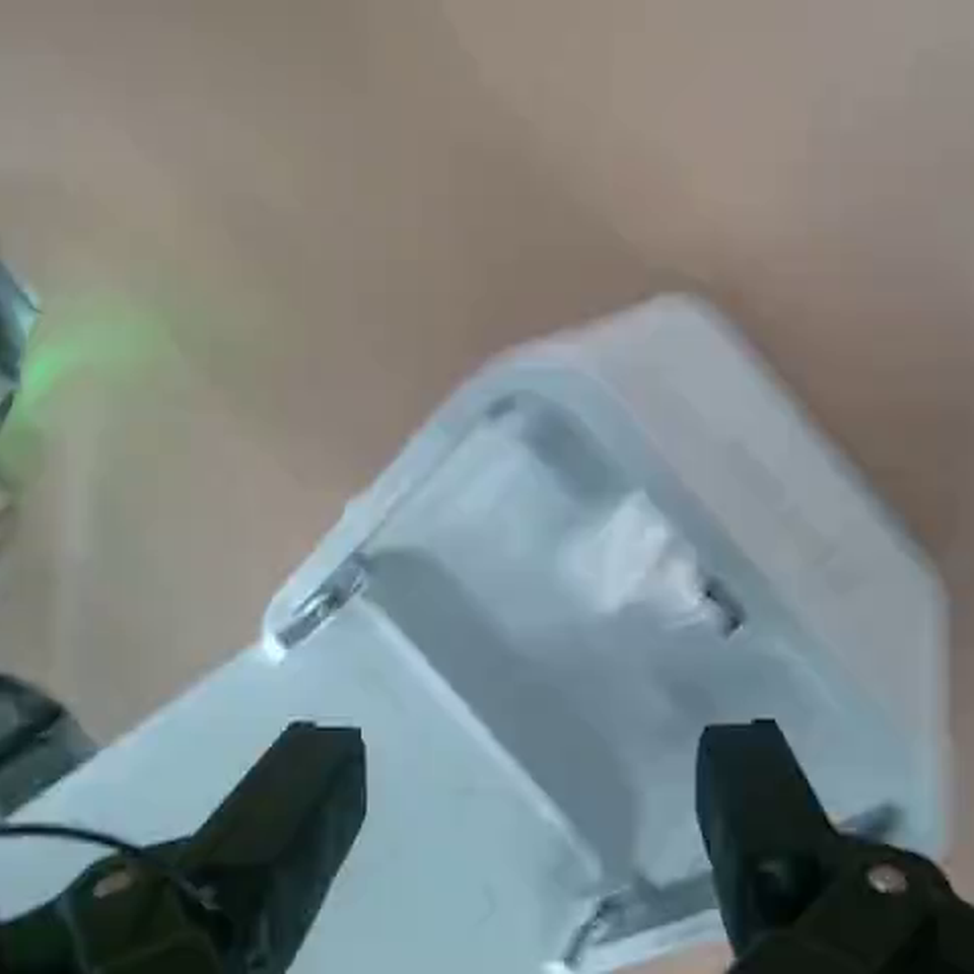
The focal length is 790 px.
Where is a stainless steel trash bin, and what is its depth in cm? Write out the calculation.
Position in the image: (804, 528)
Endpoints: (331, 527), (719, 929)
Apparent size = √((719 - 331)² + (929 - 527)²) = 559 px
Actual size ≈ 15.5 cm
Depth = focal length · actual size / apparent size = 790 · 15.5 / 559 = 21.9 cm
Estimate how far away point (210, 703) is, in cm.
22.9
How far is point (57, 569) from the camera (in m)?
0.494
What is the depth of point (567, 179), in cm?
27.2
